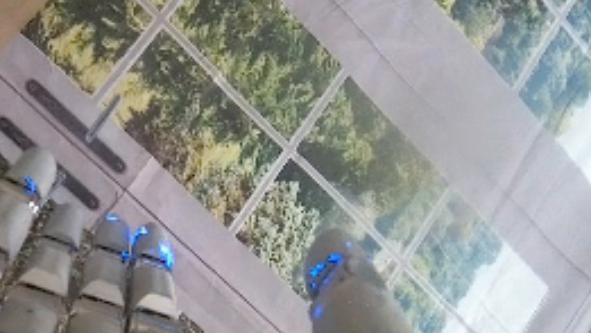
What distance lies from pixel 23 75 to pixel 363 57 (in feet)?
1.290

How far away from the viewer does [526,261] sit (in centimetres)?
74.6

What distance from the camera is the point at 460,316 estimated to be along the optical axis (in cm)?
69.1

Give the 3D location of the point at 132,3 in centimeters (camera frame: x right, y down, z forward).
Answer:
(-17.4, -15.9, 54.0)

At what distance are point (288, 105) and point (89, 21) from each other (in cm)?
23.7

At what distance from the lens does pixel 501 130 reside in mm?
753

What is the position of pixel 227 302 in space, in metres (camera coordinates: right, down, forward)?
(-0.075, 0.139, 0.548)

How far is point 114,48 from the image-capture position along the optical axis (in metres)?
0.523

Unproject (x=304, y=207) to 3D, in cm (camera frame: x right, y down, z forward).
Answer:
(0.7, 4.5, 60.8)

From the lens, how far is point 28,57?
47.5 cm

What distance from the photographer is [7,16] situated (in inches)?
16.72

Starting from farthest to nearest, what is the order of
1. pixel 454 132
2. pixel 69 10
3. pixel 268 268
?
pixel 454 132
pixel 268 268
pixel 69 10

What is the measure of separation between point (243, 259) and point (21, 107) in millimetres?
277

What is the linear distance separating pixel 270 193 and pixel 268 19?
7.20 inches

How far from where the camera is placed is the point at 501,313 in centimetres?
72.0

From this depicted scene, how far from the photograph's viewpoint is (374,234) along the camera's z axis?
2.125ft

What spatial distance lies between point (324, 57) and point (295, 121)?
80mm

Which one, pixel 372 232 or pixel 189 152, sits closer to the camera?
pixel 189 152

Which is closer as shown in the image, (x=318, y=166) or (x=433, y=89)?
(x=318, y=166)

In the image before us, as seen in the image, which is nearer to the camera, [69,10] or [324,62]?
[69,10]

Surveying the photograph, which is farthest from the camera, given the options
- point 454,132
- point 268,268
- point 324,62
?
point 454,132

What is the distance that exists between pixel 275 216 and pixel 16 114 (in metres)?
0.296

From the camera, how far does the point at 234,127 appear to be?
58.0cm
